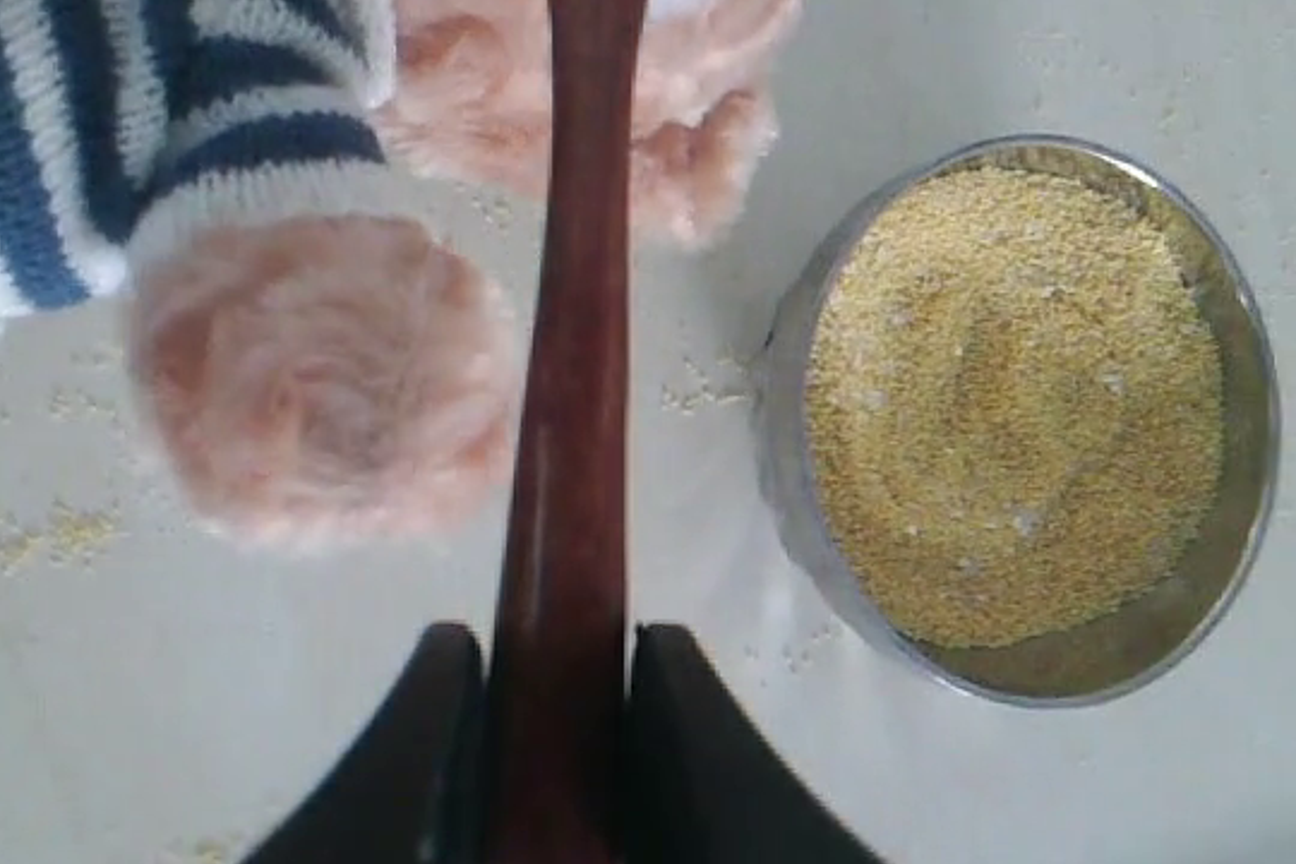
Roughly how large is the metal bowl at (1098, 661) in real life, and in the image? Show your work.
Physical size ≈ 13.6 cm
Edges: (1018, 138), (1018, 702)
Apparent size = 702 - 138 = 564 px
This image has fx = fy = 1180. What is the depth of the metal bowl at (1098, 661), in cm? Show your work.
Depth = focal length · physical size / apparent size = 1180 · 13.6 / 564 = 28.5 cm
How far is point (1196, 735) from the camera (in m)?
0.380
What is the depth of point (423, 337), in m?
0.136
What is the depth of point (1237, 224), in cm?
38.9
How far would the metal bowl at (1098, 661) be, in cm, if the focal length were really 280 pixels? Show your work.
Depth = focal length · physical size / apparent size = 280 · 13.6 / 564 = 6.8 cm
